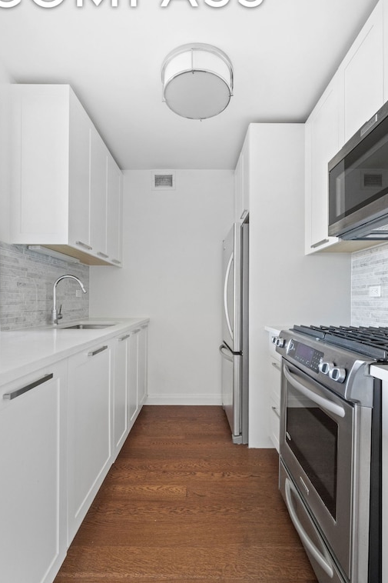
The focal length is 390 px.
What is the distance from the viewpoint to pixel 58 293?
309cm

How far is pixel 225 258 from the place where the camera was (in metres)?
3.37

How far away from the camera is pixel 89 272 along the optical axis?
4.00m

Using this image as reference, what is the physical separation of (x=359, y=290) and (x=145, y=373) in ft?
7.03

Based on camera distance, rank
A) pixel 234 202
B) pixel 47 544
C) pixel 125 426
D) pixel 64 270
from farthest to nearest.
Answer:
1. pixel 234 202
2. pixel 64 270
3. pixel 125 426
4. pixel 47 544

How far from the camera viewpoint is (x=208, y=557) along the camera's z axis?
1581mm

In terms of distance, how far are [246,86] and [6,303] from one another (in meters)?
1.98

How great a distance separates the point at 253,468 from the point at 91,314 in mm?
2320

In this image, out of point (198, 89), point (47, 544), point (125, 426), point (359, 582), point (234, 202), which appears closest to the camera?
point (359, 582)

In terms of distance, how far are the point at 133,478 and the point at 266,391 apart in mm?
1098

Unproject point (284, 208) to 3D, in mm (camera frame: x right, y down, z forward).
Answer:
(658, -595, 2857)

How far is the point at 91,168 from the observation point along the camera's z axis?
289 centimetres

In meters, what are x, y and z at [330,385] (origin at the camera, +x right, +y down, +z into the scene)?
(0.45, 0.31, 1.28)

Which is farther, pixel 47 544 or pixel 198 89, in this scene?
pixel 198 89

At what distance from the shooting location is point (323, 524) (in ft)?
4.30

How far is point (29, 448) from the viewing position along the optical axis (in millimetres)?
1137

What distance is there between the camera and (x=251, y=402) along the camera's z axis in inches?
112

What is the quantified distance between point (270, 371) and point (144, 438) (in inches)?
44.0

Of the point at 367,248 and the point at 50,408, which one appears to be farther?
the point at 367,248

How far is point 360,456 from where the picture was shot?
110 cm

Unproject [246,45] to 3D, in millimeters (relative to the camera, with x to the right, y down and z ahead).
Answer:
(278, -1299, 2126)

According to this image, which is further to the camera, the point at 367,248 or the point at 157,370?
the point at 157,370

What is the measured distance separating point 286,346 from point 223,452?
1.20 m
